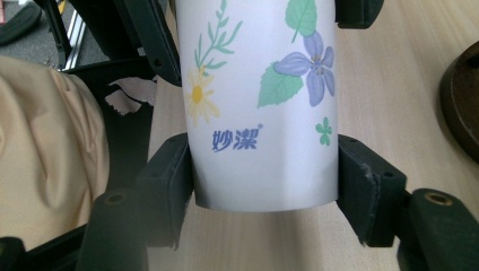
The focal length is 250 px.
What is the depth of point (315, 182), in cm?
6.6
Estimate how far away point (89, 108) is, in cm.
27.1
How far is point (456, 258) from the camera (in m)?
0.05
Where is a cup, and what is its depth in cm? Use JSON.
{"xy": [258, 49], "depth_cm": 6.2}
